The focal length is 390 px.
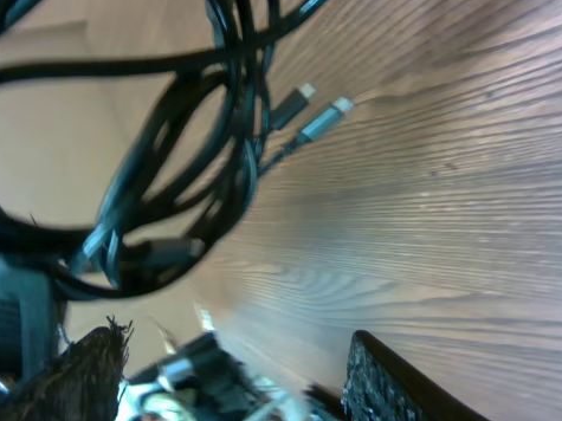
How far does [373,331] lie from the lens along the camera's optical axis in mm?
414

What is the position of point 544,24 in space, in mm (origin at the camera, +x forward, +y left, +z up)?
(200, -128, 91)

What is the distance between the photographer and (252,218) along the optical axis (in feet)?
1.719

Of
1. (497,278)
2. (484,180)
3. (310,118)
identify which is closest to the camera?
(484,180)

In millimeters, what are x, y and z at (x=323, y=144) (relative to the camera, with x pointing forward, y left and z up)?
(357, -38, 60)

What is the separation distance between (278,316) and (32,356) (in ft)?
1.563

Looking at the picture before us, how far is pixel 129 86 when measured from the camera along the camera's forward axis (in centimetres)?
71.0

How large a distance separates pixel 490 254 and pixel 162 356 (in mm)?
807

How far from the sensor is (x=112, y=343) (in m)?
0.080

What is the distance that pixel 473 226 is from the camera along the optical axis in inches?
10.80

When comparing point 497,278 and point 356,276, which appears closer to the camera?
point 497,278

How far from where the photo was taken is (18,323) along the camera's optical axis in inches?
4.88

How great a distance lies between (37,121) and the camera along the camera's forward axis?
2.502 feet

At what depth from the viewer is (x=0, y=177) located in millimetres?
720

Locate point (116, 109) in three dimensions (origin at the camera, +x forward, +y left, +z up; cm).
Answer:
(83.6, 37.4, 23.0)

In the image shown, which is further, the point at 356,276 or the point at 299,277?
the point at 299,277

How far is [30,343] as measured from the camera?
130mm

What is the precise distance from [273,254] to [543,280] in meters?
0.318

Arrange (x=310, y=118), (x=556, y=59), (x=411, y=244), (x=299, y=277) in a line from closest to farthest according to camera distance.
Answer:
1. (x=556, y=59)
2. (x=411, y=244)
3. (x=310, y=118)
4. (x=299, y=277)

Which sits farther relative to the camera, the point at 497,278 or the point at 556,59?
the point at 497,278

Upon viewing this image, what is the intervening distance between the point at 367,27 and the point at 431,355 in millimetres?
281

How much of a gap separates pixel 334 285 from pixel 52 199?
2.130ft

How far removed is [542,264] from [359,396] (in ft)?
0.702
